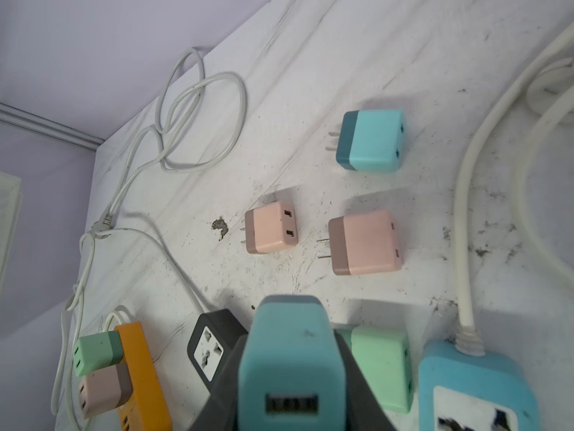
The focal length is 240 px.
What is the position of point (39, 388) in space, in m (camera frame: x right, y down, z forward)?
(-0.555, 0.363, 0.558)

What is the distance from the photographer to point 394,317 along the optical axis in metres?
0.179

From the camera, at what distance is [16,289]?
54.7cm

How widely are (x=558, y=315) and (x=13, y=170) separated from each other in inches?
35.57

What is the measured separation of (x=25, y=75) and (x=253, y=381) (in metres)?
0.717

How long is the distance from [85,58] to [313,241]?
53.8cm

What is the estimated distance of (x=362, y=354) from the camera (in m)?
0.163

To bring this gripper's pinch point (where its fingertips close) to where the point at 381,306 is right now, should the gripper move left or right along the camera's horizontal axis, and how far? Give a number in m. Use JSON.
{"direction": "right", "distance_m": 0.072}

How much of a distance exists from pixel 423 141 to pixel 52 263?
80.9 centimetres

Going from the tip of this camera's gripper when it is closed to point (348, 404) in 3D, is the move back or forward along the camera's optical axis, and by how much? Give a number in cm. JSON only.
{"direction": "back", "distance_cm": 3.2}

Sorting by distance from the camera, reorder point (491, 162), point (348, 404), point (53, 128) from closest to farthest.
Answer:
point (348, 404), point (491, 162), point (53, 128)

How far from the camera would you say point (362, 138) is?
0.185 meters

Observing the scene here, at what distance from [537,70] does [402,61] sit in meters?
0.089

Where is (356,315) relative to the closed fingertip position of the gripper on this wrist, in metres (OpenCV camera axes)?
(0.056, 0.027, 0.100)

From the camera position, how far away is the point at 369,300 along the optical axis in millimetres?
192

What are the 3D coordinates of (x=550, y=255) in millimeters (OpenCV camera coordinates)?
(138, 19, 127)

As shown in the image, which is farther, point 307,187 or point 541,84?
point 307,187

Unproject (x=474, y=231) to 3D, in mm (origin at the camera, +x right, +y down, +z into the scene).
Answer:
(122, 10, 158)

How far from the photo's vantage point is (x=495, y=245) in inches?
5.94

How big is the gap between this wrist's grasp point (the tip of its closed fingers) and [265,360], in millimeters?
41

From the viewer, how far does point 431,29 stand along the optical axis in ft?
0.626

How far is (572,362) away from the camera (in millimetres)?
127

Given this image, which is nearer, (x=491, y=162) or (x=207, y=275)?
(x=491, y=162)

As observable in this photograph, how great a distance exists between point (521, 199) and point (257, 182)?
22.2 cm

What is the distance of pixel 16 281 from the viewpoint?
54.8 cm

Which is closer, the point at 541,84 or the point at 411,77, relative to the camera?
the point at 541,84

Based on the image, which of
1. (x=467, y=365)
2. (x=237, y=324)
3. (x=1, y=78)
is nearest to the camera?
(x=467, y=365)
